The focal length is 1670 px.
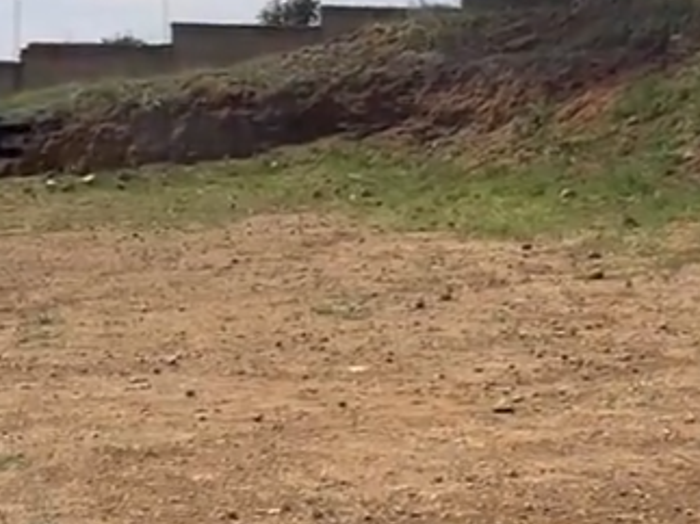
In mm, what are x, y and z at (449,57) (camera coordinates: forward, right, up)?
(20083, 1155, 2414)

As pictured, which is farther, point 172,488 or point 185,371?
point 185,371

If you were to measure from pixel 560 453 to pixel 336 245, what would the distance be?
6898 mm

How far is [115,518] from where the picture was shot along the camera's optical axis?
5649mm

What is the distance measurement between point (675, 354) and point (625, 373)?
1.80 ft

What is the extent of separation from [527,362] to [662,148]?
8174 mm

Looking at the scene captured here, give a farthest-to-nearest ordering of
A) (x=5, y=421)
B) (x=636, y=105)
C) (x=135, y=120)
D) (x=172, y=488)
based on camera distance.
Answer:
(x=135, y=120) → (x=636, y=105) → (x=5, y=421) → (x=172, y=488)

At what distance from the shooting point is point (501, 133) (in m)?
18.1

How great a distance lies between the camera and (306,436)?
6865 millimetres

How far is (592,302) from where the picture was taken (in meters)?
10.1

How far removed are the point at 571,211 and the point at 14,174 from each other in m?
8.19

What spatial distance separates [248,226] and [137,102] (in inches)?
243

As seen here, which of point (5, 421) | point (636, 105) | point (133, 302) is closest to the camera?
point (5, 421)

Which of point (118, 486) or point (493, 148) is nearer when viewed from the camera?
point (118, 486)

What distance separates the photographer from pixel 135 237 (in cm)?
1447

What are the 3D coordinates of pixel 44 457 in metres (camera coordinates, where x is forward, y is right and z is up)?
(6.52, -1.21, -0.78)

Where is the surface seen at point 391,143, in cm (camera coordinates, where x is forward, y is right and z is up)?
(1892, 45, 132)

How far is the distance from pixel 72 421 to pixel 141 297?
3751mm

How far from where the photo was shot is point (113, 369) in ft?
27.7

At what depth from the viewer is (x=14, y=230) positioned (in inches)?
606

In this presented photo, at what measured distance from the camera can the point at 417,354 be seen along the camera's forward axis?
28.4 ft

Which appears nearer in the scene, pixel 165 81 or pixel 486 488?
pixel 486 488

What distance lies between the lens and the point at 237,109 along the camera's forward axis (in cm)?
2014
